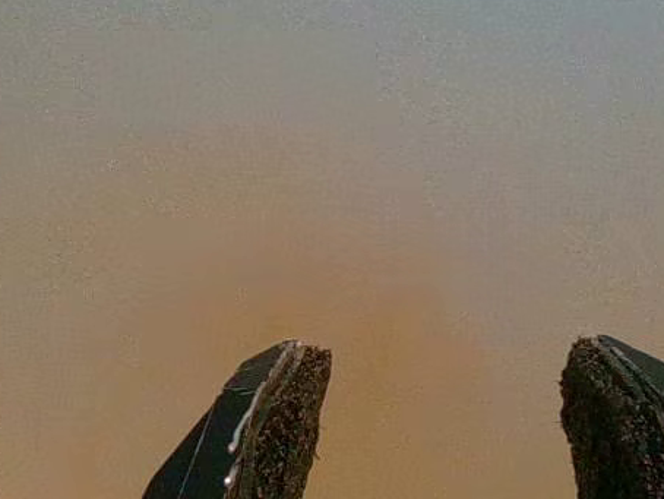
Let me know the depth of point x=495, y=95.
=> Approx. 226 mm
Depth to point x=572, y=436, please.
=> Approx. 96 mm
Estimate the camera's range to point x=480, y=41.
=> Approx. 214 mm
